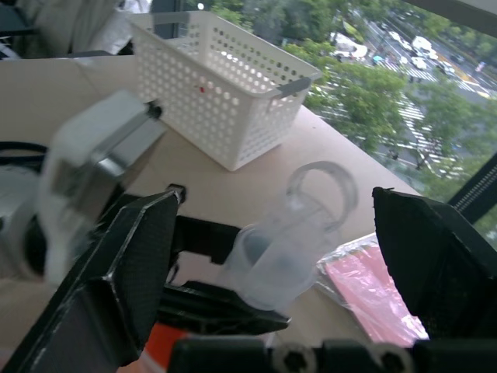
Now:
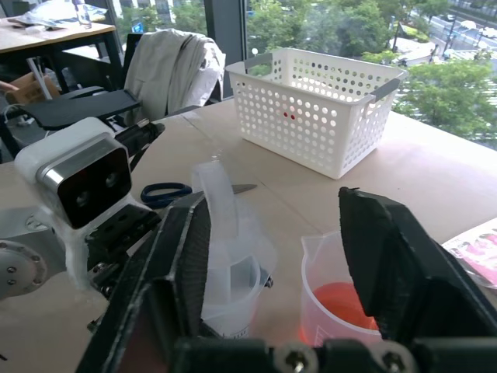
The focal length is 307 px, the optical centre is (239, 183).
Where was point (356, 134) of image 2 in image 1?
[258, 127]
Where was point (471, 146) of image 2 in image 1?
[364, 157]
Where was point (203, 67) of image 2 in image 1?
[121, 8]
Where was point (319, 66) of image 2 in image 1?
[239, 43]
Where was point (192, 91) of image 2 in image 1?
[104, 33]
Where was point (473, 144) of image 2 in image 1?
[366, 155]
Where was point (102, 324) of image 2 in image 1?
on the gripper
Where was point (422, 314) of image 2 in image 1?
on the gripper
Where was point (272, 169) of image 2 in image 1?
[164, 148]
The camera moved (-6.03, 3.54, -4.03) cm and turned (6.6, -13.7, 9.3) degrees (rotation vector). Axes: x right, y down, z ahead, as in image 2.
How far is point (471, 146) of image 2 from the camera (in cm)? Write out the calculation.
In image 1: (364, 157)
Lens distortion: too large to triangulate
Depth by eye ≈ 57.5 cm
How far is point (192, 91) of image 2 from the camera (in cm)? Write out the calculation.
In image 1: (104, 33)
Lens distortion: small
Without the rotation = (104, 33) rotated by (-6.6, 13.7, -9.3) degrees = (171, 99)
Shift in x = 171 - 192 = -21 px
Pixels from centre = 171 - 239 = -68 px
Depth = (focal length · move right - pixels from centre · move ahead) / shift = (307 · (-6.03) - (-68) · (-4.03)) / (-21) = (-1851.21 - 274.04) / (-21) = -2125.25 / (-21) = 101.2 cm
